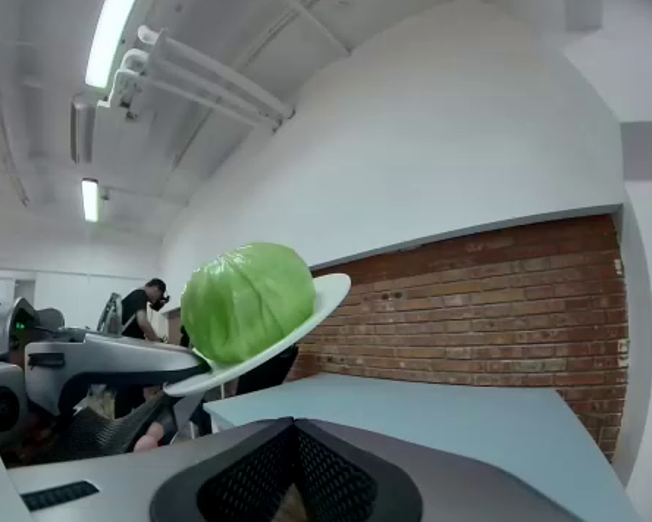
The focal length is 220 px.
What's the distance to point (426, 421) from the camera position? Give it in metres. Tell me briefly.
Roughly 0.53 m from the viewpoint.
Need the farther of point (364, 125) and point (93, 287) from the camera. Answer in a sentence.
My answer is point (93, 287).
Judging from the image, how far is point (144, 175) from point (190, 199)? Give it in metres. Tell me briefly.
Roughly 0.80 m.
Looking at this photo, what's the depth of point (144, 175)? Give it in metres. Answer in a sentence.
I'd say 2.44 m.
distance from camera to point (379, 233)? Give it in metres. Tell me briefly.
About 1.09 m from the camera.
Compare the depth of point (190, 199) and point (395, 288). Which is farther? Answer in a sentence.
My answer is point (190, 199).
